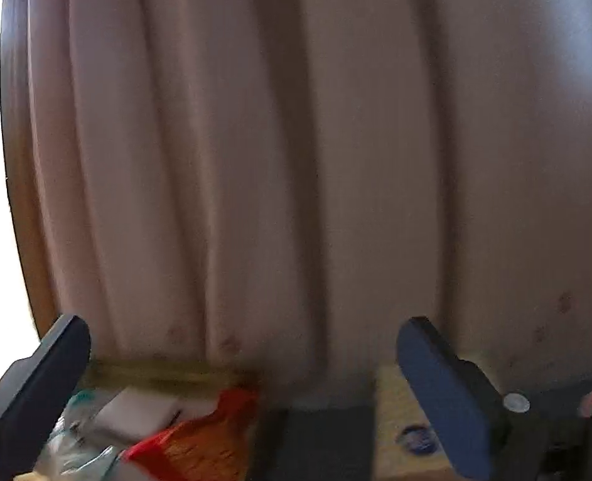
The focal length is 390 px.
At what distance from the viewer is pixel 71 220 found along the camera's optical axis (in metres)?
0.292

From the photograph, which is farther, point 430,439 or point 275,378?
point 275,378

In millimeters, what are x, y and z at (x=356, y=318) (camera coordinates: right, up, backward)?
(48, -62, -300)

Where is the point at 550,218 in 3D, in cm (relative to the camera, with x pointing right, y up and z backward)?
(20.1, 1.3, -25.7)

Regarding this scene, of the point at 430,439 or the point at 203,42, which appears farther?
the point at 203,42

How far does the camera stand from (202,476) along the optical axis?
0.202 meters

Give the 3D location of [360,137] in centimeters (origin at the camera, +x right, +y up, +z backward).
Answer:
(4.5, 6.9, -25.6)

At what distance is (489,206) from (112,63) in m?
0.311

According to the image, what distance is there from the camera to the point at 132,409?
0.857 feet

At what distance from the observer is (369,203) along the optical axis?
10.59 inches

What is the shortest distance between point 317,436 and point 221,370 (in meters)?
0.098

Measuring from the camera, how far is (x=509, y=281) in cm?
27.9

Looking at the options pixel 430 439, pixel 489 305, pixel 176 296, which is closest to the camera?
pixel 430 439

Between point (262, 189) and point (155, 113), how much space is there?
4.34 inches

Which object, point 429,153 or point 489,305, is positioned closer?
point 429,153

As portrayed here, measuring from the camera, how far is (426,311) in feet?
0.959

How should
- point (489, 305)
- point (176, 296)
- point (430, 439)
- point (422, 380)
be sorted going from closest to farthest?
point (422, 380) → point (430, 439) → point (489, 305) → point (176, 296)

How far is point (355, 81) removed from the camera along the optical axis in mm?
245

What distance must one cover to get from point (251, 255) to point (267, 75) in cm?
13.1

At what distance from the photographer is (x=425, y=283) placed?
0.932ft

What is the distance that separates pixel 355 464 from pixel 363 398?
3.27 inches

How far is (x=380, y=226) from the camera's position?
0.273 m

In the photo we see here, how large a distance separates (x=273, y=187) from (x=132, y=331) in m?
0.187
